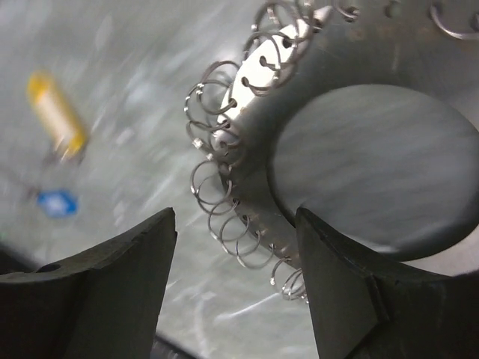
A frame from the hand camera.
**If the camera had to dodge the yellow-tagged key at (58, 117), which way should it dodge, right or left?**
right

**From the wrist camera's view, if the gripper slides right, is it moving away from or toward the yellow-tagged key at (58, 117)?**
away from

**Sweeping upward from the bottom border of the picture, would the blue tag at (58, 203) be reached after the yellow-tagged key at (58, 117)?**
no

